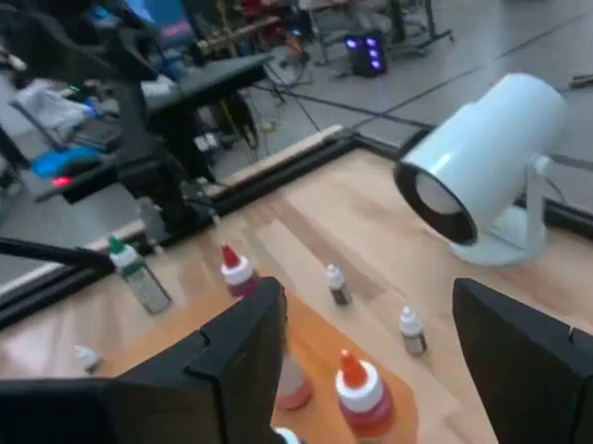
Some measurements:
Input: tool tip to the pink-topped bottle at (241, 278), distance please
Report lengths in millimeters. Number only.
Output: 300
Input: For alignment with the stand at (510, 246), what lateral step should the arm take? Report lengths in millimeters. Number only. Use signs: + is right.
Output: 182
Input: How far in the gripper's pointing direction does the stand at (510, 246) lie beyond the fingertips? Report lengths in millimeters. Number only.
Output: 302
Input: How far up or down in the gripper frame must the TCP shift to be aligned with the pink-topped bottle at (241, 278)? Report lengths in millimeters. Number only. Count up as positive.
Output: -130
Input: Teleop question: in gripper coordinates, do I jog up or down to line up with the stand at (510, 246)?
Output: down
